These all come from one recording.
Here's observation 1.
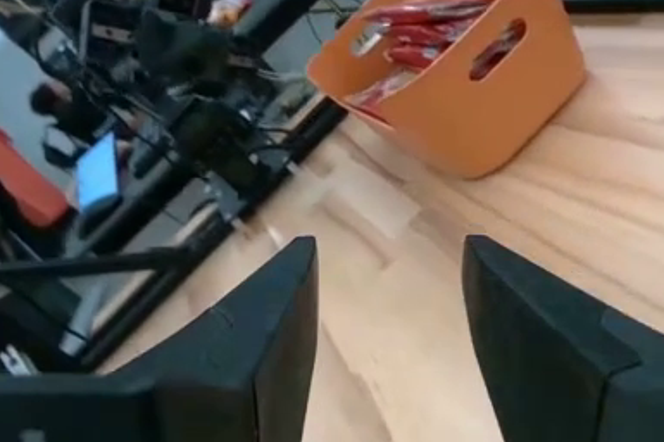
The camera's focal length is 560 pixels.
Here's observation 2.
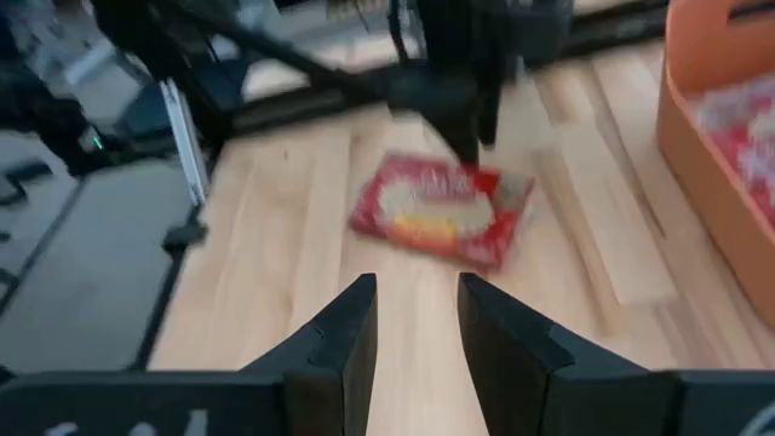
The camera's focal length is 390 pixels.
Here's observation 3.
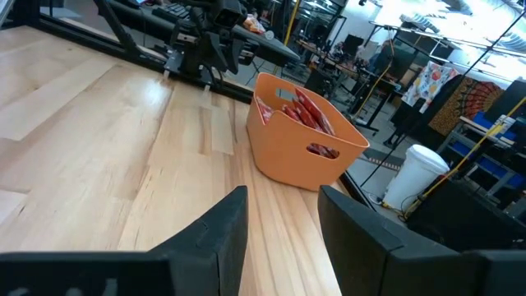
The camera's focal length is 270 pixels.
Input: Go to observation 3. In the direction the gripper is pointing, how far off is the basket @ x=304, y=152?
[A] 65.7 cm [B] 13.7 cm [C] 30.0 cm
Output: [C] 30.0 cm
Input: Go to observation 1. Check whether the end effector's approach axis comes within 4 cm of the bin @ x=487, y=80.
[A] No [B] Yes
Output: [A] No
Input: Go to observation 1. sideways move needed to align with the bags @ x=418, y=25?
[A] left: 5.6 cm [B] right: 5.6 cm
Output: [B] right: 5.6 cm
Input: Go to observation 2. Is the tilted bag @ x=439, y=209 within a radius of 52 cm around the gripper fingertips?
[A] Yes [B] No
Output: [A] Yes
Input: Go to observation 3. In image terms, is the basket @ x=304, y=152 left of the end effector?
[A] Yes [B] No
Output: [B] No
